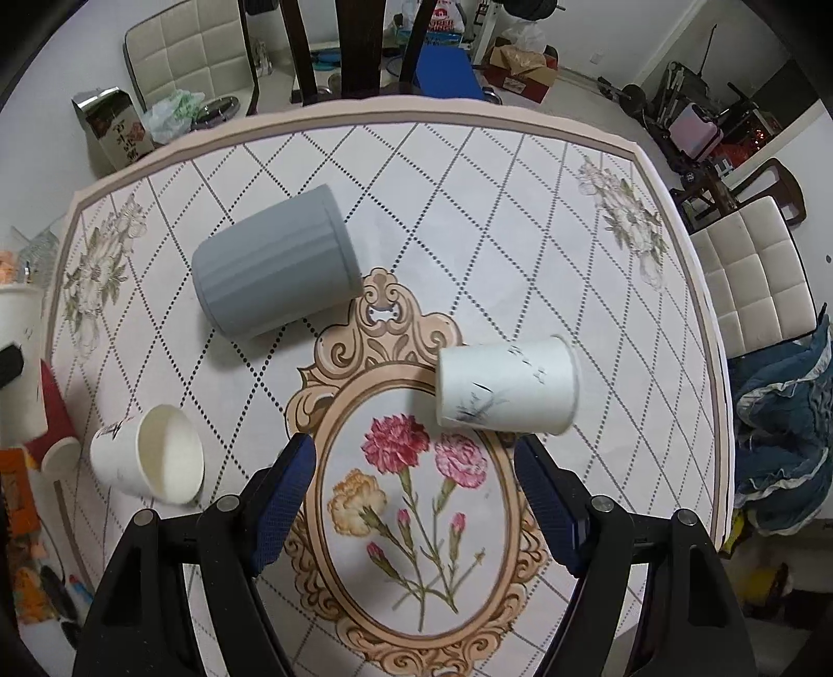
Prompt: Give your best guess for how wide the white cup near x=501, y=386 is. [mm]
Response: 56 millimetres

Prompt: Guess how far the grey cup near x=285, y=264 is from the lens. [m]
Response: 0.168 metres

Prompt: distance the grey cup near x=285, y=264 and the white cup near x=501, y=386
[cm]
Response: 14.5 centimetres

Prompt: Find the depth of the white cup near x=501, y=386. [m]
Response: 0.186 metres

